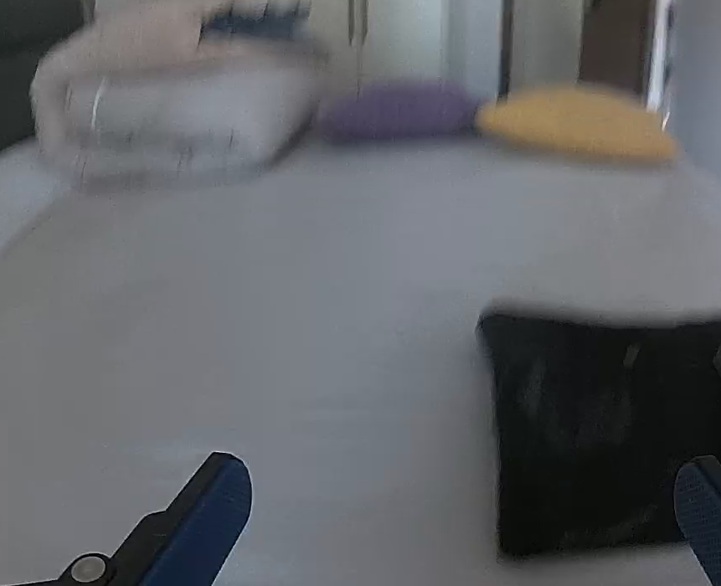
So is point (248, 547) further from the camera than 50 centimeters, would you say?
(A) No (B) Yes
A

